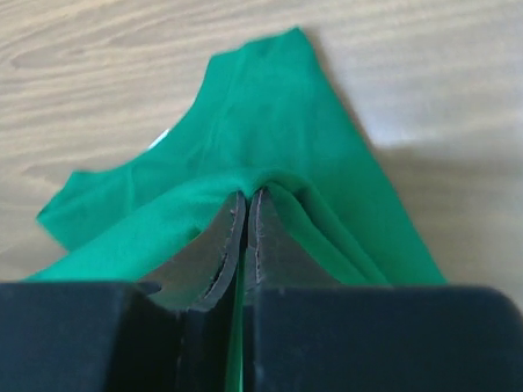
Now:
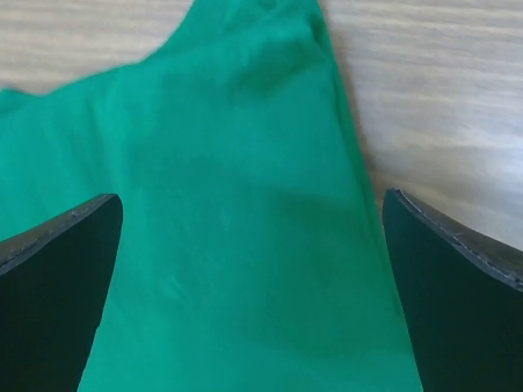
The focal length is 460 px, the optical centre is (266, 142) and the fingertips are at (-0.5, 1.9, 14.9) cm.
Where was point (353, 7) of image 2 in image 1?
[341, 32]
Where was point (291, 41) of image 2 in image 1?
[294, 75]
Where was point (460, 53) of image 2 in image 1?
[445, 51]
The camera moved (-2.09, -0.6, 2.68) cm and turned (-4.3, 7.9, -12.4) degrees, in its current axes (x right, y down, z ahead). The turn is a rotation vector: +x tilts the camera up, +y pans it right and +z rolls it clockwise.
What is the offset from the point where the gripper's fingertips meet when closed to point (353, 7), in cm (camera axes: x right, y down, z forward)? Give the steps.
Match in image 1: (341, 32)
Lens distortion: small
Without the rotation = (341, 32) rotated by (4.3, -7.9, 12.4) degrees = (304, 9)
Disparity in x = 304 - 353 = -49 px
Pixels from centre = 304 - 266 = 38 px
Depth = (focal length · move right - pixels from centre · move ahead) / disparity = (460 · (-2.09) - 38 · 2.68) / (-49) = (-961.4 - 101.84) / (-49) = -1063.24 / (-49) = 21.7 cm
Right of the camera = (x - centre x) · depth / focal length = (353 - 266) · 21.7 / 460 = 4.1 cm
Down from the camera = (y - centre y) · depth / focal length = (7 - 142) · 21.7 / 460 = -6.4 cm
From the fingertips = (right, down, depth) - fingertips = (4.1, -6.4, 21.7) - (-0.5, 1.9, 14.9) = (4.6, -8.3, 6.8) cm
Between the fingers? no
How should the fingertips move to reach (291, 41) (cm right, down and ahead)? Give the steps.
Match in image 1: (294, 75)
Lens distortion: small
Without the rotation = (294, 75) rotated by (4.3, -7.9, 12.4) degrees = (249, 40)
Disparity in x = 249 - 291 = -42 px
Pixels from centre = 249 - 266 = -17 px
Depth = (focal length · move right - pixels from centre · move ahead) / disparity = (460 · (-2.09) - (-17) · 2.68) / (-42) = (-961.4 - (-45.56)) / (-42) = -915.84 / (-42) = 21.8 cm
Right of the camera = (x - centre x) · depth / focal length = (291 - 266) · 21.8 / 460 = 1.2 cm
Down from the camera = (y - centre y) · depth / focal length = (41 - 142) · 21.8 / 460 = -4.8 cm
From the fingertips = (right, down, depth) - fingertips = (1.2, -4.8, 21.8) - (-0.5, 1.9, 14.9) = (1.7, -6.7, 6.9) cm
Between the fingers? no
